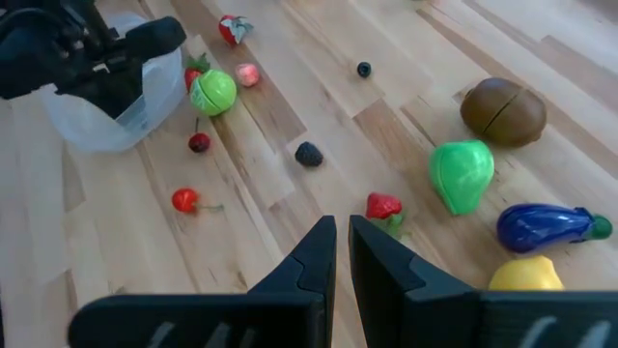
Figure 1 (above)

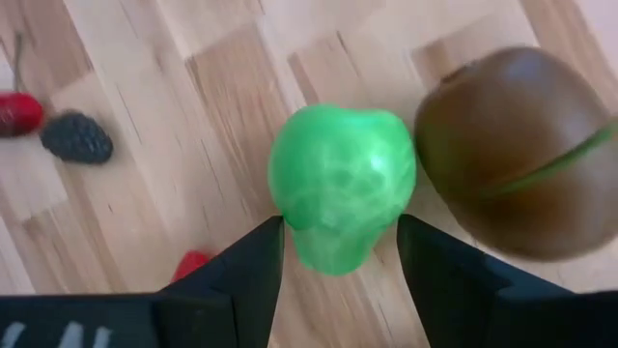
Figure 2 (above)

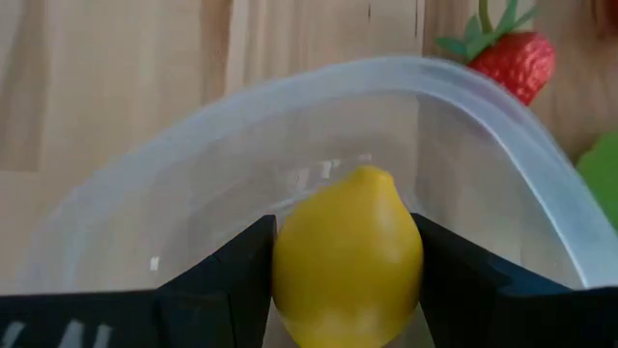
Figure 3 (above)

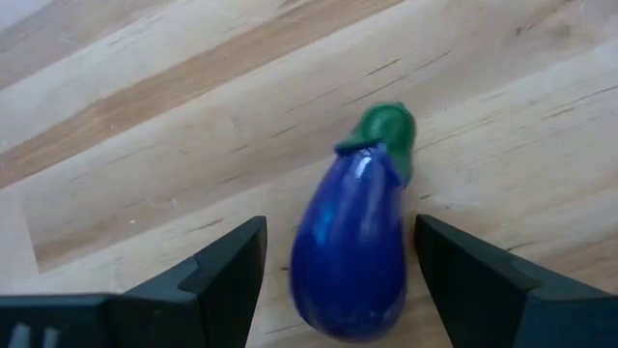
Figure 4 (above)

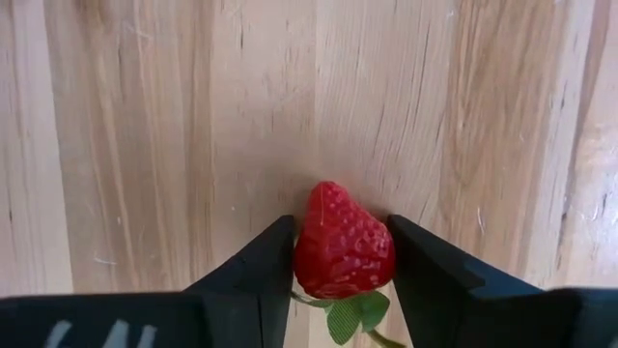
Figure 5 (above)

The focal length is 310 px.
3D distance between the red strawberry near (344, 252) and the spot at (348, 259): 2 millimetres
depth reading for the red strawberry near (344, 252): 82 millimetres
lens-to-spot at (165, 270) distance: 113 millimetres
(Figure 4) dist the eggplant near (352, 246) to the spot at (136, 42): 129 millimetres
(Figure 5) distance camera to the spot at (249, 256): 74 millimetres
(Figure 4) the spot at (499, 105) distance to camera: 110 millimetres
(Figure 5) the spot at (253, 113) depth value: 104 millimetres
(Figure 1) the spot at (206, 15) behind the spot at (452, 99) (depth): 133 millimetres
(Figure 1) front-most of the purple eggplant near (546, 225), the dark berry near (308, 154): the purple eggplant
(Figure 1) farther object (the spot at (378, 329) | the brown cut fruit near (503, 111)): the brown cut fruit near (503, 111)
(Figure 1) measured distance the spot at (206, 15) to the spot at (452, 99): 354 millimetres
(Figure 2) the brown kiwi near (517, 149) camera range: 81 millimetres
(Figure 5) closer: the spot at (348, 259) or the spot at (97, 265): the spot at (348, 259)
